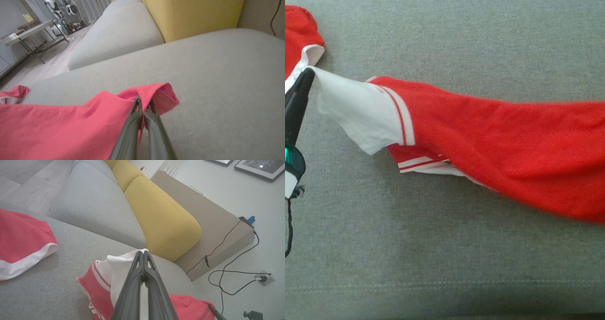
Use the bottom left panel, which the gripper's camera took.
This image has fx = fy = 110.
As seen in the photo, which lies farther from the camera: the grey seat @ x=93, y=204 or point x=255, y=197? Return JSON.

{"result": "point x=255, y=197"}

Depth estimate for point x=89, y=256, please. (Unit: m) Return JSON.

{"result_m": 0.305}

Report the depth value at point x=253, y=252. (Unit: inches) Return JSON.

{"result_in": 33.4}

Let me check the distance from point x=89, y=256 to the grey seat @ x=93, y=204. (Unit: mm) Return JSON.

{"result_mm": 394}

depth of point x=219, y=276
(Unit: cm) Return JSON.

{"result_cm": 95.6}

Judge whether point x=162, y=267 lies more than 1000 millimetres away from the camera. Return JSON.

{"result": false}

